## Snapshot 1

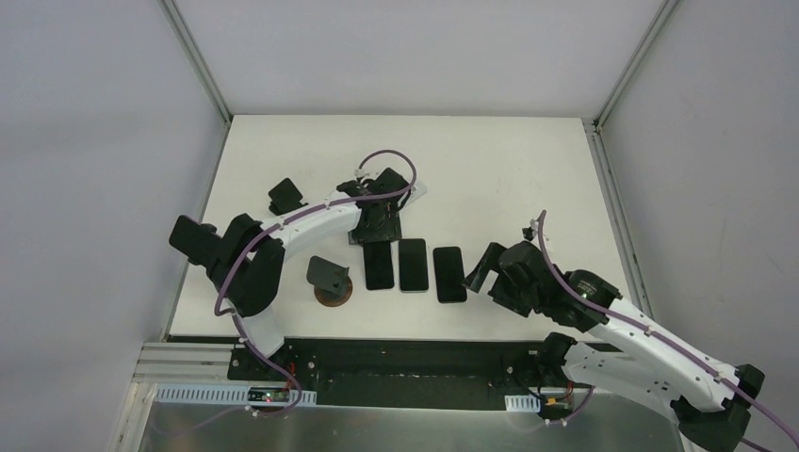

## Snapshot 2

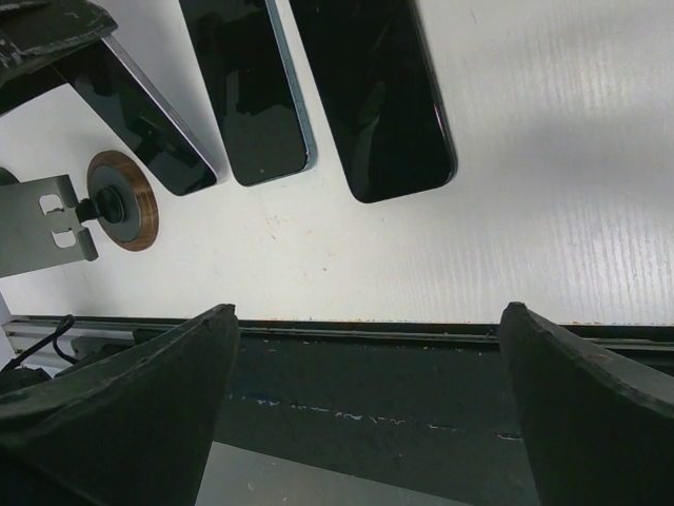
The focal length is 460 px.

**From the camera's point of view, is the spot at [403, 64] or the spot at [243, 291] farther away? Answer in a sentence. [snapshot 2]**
Ranking the spot at [243, 291] and the spot at [403, 64] by depth, the farther comes out as the spot at [243, 291].

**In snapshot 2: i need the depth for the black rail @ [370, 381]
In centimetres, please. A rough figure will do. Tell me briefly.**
The black rail @ [370, 381] is at a depth of 35 centimetres.

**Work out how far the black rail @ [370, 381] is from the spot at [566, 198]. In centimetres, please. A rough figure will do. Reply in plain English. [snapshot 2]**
Straight-line distance, the black rail @ [370, 381] to the spot at [566, 198]: 20 centimetres.

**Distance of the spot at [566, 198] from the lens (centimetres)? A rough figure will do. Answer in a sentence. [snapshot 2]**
The spot at [566, 198] has a depth from the camera of 23 centimetres.

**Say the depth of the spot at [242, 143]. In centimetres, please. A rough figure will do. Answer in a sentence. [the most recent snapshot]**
From where the picture was taken, the spot at [242, 143] is about 33 centimetres away.

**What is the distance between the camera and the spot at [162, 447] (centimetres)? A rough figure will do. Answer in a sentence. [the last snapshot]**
From where the picture was taken, the spot at [162, 447] is about 10 centimetres away.

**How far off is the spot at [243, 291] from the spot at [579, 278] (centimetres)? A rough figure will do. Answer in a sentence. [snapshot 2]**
The vector from the spot at [579, 278] to the spot at [243, 291] has a length of 26 centimetres.

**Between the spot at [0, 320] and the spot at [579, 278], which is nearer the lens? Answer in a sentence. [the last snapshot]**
Depth-wise, of the spot at [579, 278] and the spot at [0, 320], the nearer is the spot at [579, 278].

